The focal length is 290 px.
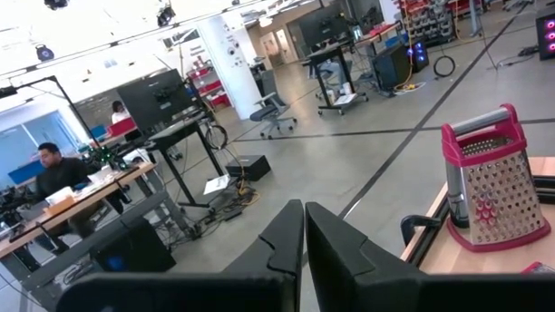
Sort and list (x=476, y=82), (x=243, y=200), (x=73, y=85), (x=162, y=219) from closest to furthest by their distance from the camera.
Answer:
(x=162, y=219) < (x=243, y=200) < (x=476, y=82) < (x=73, y=85)

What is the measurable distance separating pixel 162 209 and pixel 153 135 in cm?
75.7

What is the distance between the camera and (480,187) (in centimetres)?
50.2

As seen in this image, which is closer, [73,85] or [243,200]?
[243,200]

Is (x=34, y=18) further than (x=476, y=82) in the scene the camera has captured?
Yes

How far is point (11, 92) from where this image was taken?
2.837 meters

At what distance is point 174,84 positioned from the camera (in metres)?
3.048

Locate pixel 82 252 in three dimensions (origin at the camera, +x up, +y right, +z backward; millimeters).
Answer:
(-785, -1589, -2342)

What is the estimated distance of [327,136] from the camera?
12.590 feet

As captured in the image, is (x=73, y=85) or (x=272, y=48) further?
(x=272, y=48)

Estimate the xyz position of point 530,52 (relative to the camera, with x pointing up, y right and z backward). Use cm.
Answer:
(125.1, 305.3, -353.5)

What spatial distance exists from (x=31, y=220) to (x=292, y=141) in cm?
297.7

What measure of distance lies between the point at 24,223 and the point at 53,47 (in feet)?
10.423

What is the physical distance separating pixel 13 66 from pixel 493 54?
6596mm

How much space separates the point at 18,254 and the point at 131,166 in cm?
104.1

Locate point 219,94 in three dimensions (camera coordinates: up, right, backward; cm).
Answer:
(121.9, -116.7, -586.8)

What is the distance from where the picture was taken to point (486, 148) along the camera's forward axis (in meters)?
0.508

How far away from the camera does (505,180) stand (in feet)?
1.615

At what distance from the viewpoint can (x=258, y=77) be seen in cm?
472.7

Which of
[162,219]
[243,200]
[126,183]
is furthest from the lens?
[243,200]

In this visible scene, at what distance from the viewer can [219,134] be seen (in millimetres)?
3810

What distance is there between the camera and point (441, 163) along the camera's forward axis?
7.611 feet

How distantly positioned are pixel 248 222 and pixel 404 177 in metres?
1.419
